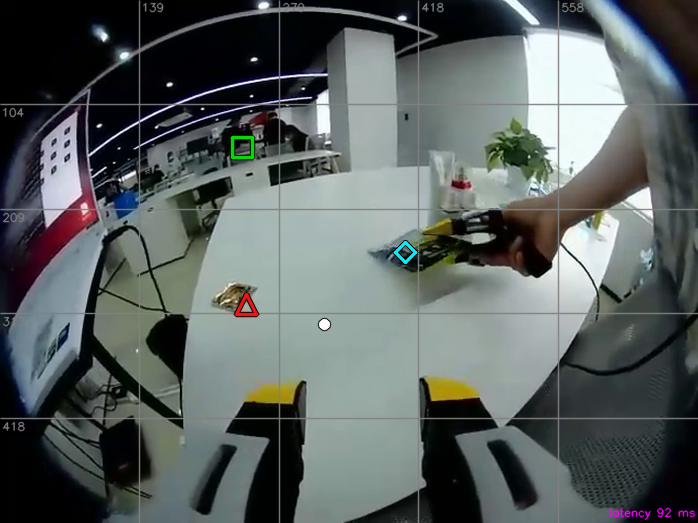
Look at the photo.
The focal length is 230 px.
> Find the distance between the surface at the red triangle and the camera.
Roughly 32.1 centimetres.
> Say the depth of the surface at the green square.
Roughly 259.3 centimetres.
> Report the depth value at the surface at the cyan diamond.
Roughly 37.8 centimetres.
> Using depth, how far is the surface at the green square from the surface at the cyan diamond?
Roughly 333.3 centimetres.
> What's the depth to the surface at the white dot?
Roughly 28.7 centimetres.
